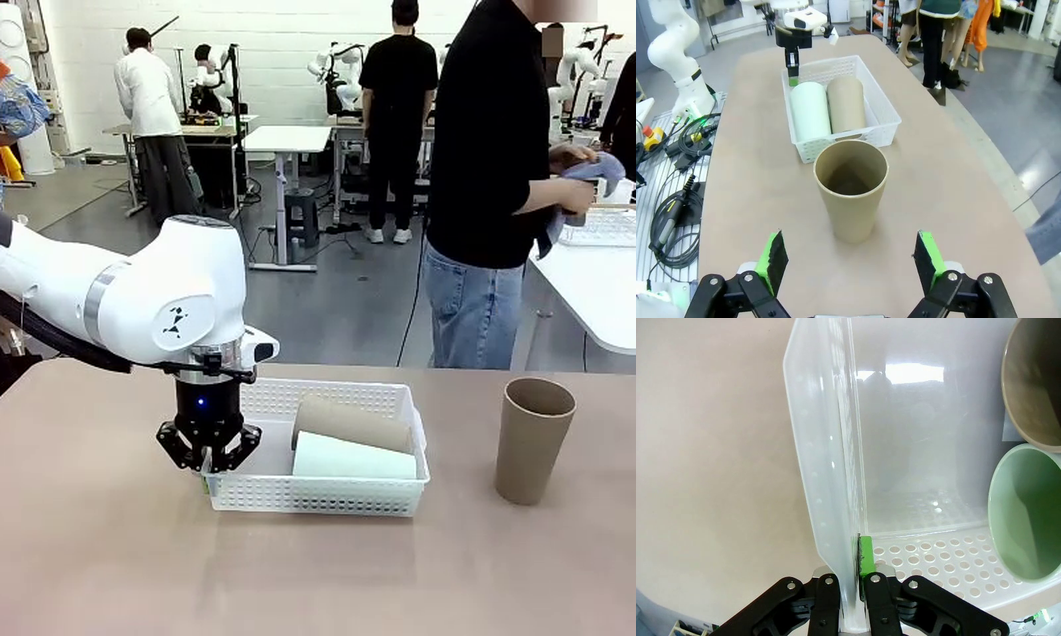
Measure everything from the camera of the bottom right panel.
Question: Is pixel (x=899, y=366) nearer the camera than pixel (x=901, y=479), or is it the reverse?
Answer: Pixel (x=899, y=366)

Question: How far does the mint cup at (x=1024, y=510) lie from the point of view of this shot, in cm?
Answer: Around 16.5 cm

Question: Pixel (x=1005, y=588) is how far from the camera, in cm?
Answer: Around 13.9 cm

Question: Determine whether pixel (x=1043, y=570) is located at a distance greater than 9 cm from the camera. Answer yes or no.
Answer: Yes

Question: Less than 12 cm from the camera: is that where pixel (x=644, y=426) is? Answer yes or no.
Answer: No

